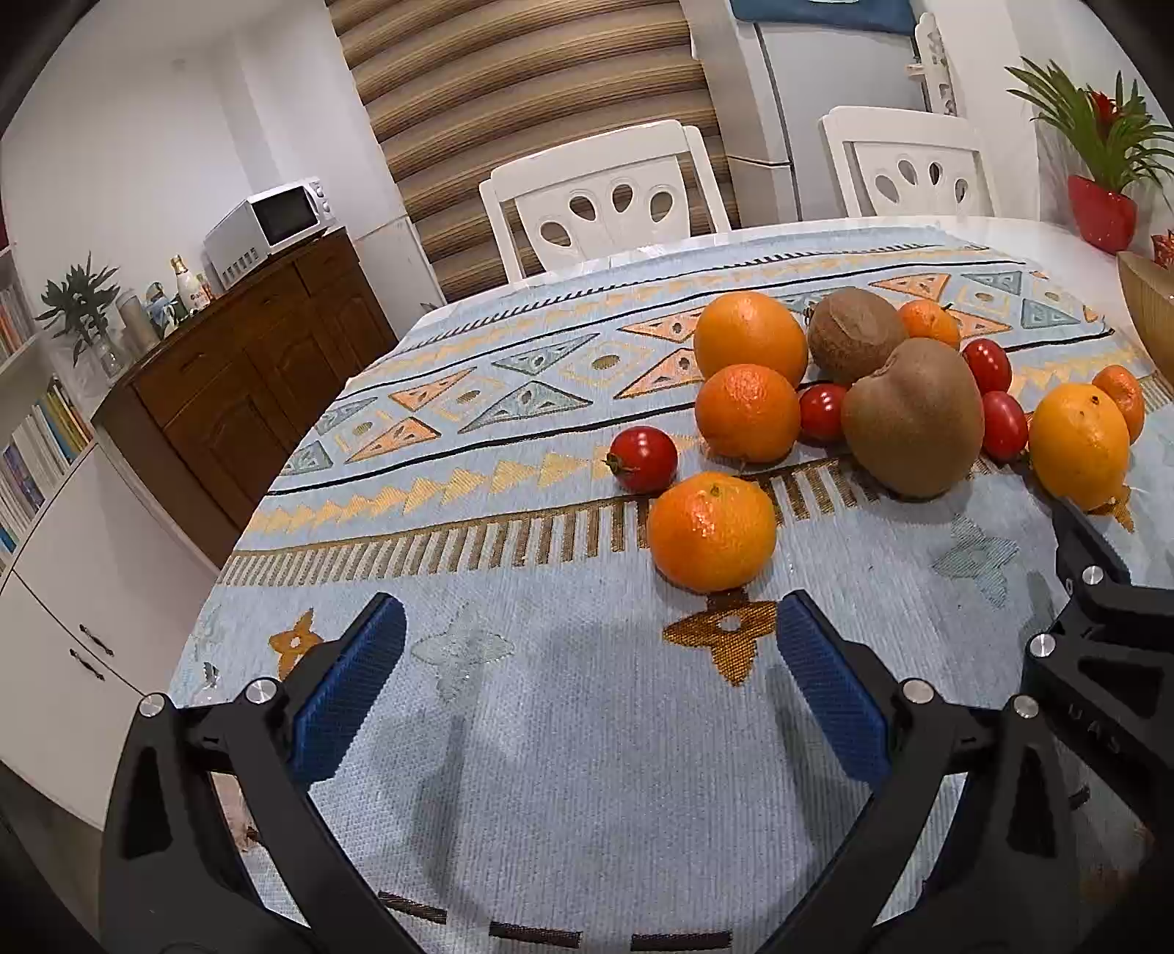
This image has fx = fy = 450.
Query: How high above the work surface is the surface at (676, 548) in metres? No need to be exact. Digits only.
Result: 0.02
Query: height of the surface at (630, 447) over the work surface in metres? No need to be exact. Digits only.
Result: 0.02
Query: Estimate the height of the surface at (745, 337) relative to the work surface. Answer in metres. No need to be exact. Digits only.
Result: 0.04
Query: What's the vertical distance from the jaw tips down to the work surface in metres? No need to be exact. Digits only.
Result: 0.03
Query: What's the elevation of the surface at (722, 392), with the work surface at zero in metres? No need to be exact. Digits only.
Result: 0.04
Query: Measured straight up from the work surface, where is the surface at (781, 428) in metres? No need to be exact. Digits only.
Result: 0.02
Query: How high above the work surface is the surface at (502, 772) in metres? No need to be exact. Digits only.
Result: 0.00
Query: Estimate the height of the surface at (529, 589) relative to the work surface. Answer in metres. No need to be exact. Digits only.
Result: 0.00
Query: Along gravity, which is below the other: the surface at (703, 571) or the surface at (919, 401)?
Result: surface at (703, 571)
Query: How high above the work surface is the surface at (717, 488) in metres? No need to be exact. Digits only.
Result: 0.03
